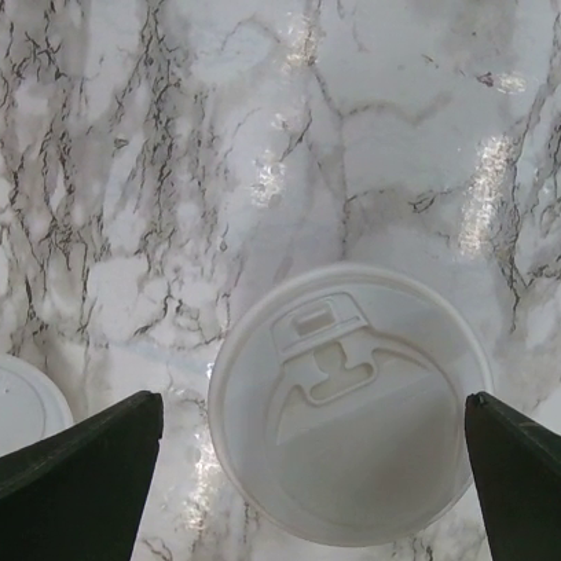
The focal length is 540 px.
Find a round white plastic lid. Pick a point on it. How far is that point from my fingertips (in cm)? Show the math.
Where the fingertips would meet: at (311, 404), depth ≈ 14.9 cm
Round white plastic lid: at (345, 377), depth ≈ 15.9 cm
Ahead = object depth - fingertip depth = 15.9 - 14.9 = 1.0 cm
Right of the fingertips ≈ 1.0 cm
Down from the fingertips ≈ -0.7 cm
Straight-line distance = sqrt(ahead^2 + right^2 + down^2) = sqrt(1.0^2 + 1.0^2 + (-0.7)^2) = 1.6 cm
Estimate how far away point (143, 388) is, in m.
0.272
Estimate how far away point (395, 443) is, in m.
0.162
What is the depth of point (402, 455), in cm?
16.2
